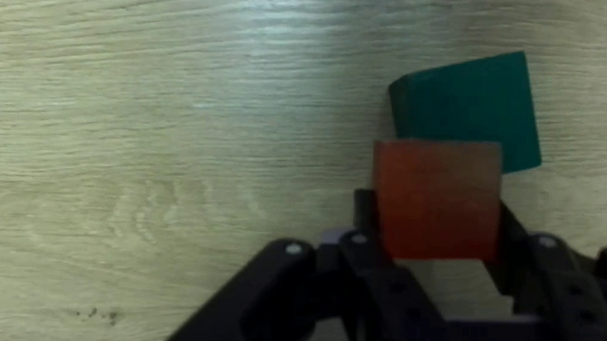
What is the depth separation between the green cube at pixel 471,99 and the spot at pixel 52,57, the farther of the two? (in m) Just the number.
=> 0.051
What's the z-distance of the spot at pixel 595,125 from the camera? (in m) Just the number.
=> 0.228
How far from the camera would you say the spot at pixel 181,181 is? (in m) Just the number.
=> 0.233
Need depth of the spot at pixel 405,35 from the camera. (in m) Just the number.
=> 0.225
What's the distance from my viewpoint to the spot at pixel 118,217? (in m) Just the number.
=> 0.236
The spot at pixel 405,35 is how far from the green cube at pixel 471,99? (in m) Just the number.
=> 0.063
